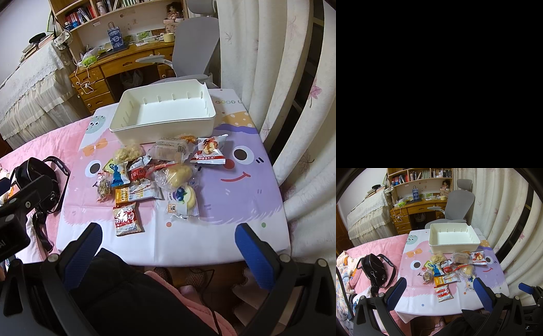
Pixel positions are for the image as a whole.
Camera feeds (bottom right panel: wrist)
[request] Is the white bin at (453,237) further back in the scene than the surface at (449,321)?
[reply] No
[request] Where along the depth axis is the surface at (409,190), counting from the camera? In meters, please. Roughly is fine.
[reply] 1.21 meters or so.
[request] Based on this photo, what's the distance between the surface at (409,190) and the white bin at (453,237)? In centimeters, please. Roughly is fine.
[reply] Somewhere around 161 centimeters.
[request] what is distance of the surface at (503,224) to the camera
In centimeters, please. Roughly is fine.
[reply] It's about 37 centimeters away.
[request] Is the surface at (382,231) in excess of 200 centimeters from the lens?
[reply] No
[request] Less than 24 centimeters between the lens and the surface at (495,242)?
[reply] No
